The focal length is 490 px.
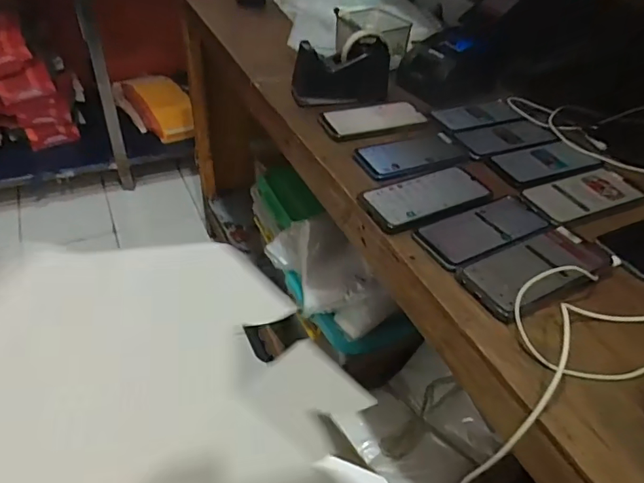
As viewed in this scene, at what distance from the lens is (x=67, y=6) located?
175.9 centimetres

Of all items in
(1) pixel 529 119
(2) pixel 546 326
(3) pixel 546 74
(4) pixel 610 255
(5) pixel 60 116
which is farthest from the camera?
(5) pixel 60 116

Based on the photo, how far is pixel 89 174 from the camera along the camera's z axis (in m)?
1.782

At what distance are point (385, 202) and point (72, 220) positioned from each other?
153.3cm

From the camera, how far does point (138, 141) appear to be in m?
1.873

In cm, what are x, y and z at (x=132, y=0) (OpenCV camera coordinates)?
(-71.9, -91.2, 185.4)

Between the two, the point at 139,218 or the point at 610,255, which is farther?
the point at 139,218

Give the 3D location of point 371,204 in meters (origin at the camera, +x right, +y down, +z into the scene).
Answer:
(0.061, -0.046, 0.602)

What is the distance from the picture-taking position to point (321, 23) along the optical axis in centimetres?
109.0

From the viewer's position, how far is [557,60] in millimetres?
848

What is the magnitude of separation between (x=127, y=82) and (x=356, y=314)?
1654 mm

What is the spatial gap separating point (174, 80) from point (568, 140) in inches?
69.84

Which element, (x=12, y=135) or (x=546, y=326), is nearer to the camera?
(x=546, y=326)

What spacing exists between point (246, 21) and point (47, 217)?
1.091 m

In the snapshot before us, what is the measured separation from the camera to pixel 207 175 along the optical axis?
1.522 m

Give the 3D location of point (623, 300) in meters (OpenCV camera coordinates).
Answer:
(0.311, 0.061, 0.504)

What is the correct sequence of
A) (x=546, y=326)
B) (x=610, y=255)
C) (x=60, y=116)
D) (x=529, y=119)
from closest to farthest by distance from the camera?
(x=546, y=326), (x=610, y=255), (x=529, y=119), (x=60, y=116)

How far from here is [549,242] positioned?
21.90 inches

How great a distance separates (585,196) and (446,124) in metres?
0.234

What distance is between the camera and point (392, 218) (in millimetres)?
592

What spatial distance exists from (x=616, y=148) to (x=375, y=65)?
1.281 ft

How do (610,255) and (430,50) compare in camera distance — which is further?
(430,50)

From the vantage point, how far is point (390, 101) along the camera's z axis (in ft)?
2.709
